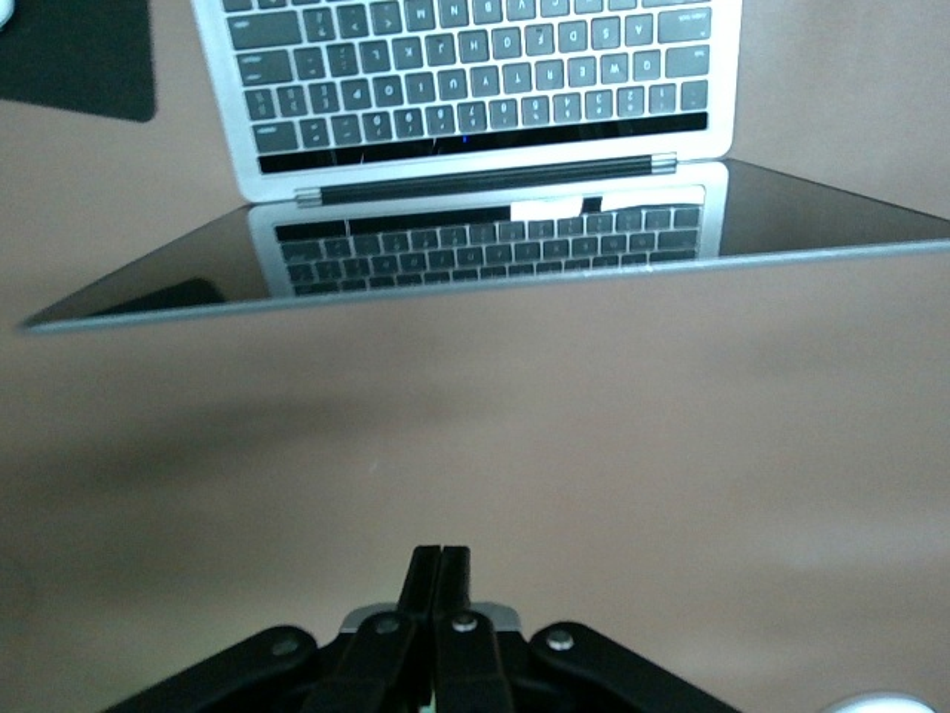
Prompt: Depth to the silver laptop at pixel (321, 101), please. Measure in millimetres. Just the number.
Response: 331

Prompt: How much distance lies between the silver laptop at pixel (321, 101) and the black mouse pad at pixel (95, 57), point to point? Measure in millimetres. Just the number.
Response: 128

